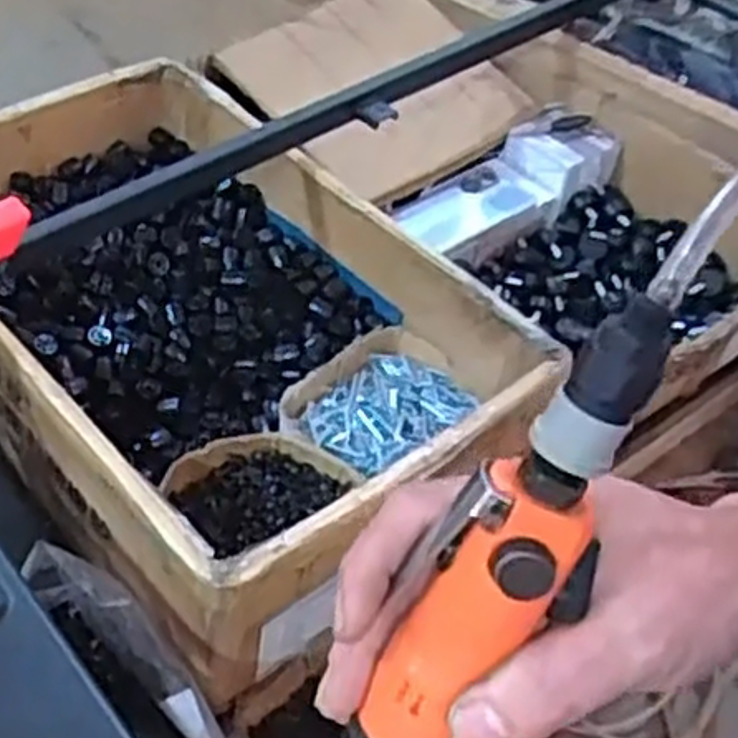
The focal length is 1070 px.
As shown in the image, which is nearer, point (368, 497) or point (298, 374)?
point (368, 497)

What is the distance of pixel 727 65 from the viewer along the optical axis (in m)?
1.13

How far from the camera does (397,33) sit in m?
1.22

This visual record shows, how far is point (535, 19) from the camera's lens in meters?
1.07

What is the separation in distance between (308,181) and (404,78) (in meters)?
0.13

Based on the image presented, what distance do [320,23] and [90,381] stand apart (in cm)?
53.1

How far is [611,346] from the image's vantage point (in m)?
0.34

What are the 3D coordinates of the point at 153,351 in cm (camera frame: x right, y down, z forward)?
(-19.1, -1.5, 93.2)

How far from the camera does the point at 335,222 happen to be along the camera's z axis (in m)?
0.97

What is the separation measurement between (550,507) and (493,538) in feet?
0.07

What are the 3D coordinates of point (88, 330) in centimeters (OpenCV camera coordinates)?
(-25.3, -3.5, 94.3)

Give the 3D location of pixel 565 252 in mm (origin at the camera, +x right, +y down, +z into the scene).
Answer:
(187, -117, 1106)

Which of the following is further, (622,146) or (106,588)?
(622,146)

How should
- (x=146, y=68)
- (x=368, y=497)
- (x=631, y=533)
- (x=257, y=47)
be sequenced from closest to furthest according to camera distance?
(x=631, y=533), (x=368, y=497), (x=146, y=68), (x=257, y=47)

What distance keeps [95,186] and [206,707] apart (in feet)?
1.78

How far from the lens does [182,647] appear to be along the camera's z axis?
2.388ft

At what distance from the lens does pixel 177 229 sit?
100.1 cm

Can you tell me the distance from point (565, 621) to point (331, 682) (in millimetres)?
86

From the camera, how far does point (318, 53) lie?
1.19 meters

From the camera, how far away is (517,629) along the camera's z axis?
1.210 feet

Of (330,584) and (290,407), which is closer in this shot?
(330,584)

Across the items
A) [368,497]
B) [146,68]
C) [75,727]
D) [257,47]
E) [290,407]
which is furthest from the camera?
[257,47]

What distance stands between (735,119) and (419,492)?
81.8 cm
